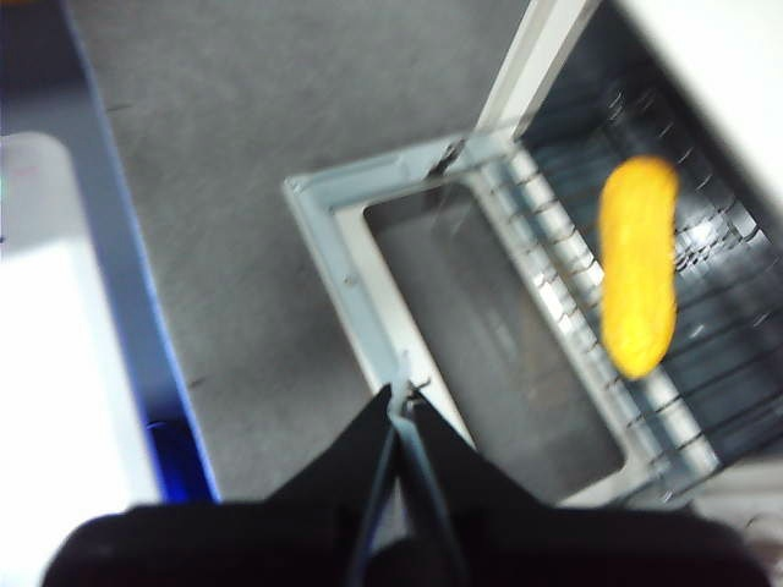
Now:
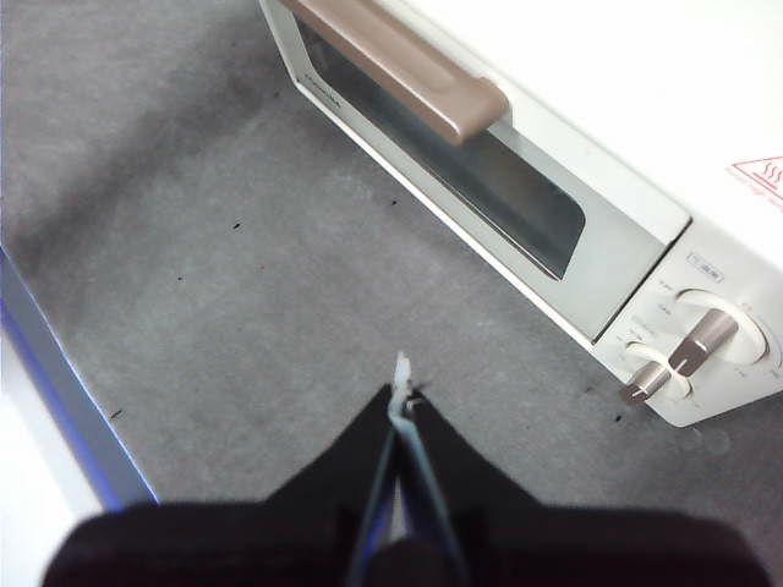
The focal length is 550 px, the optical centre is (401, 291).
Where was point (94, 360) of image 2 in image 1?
[187, 317]
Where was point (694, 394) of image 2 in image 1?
out of view
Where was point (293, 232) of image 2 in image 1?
[424, 266]
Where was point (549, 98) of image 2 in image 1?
out of view
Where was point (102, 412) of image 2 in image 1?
[180, 376]
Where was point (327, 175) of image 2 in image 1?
[471, 224]
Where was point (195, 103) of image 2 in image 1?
[361, 98]
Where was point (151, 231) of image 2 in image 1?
[283, 207]
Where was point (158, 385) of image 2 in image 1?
[249, 370]
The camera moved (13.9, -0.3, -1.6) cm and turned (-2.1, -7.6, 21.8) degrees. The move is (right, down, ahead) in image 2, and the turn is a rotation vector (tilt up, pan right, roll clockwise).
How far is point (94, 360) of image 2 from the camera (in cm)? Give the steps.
In image 1: (187, 317)
Lens distortion: small
Without the rotation = (187, 317) rotated by (2.1, 7.6, -21.8) degrees = (286, 358)
Shift in x = 286 - 94 = 192 px
Pixels from centre = 286 - 401 = -115 px
Depth = (focal length · move right - pixels from centre · move ahead) / shift = (550 · 13.9 - (-115) · (-1.6)) / 192 = (7645 - 184) / 192 = 7461 / 192 = 38.9 cm
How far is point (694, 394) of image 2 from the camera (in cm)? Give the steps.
In image 1: out of view, so can't triangulate
Depth ≈ 26.1 cm
